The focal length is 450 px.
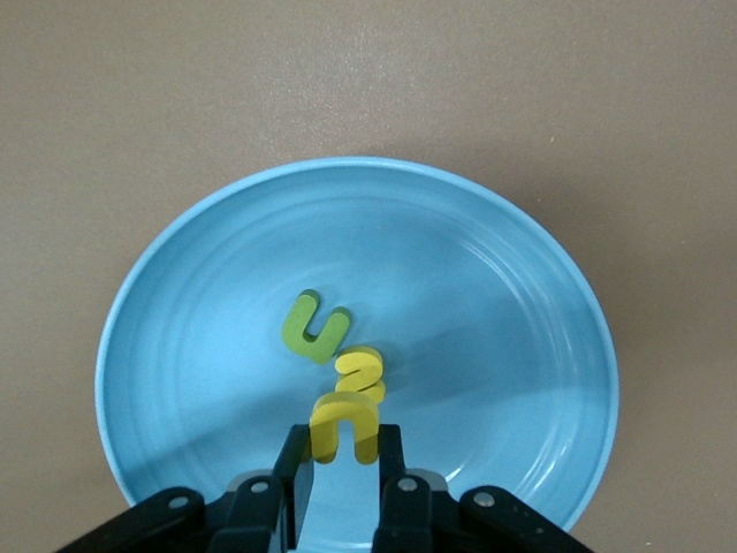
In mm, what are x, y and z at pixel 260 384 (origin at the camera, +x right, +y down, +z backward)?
(-47, 43, -187)

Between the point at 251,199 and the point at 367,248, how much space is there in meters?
0.046

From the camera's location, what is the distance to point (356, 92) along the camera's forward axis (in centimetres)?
16.6

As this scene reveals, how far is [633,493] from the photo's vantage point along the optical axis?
20.8 cm

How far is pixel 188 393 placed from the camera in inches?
7.29

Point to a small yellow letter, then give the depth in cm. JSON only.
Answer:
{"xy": [344, 403], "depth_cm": 14.6}

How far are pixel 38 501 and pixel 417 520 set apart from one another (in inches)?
8.07

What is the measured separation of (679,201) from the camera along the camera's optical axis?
6.93 inches

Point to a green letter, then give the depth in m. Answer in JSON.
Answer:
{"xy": [316, 345], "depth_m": 0.177}

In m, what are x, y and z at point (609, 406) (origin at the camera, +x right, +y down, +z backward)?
(0.090, 0.047, -0.168)

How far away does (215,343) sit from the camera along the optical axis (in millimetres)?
181

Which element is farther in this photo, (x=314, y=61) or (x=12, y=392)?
(x=12, y=392)

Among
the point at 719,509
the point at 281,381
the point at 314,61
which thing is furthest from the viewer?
the point at 719,509

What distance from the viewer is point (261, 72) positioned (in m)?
0.164

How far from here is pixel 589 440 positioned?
0.579 feet

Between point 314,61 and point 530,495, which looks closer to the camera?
point 314,61

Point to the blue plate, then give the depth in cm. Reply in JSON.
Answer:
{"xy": [206, 265], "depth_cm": 16.8}

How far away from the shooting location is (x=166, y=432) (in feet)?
0.609

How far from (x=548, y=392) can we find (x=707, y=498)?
10.6cm

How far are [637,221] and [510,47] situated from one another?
0.277ft
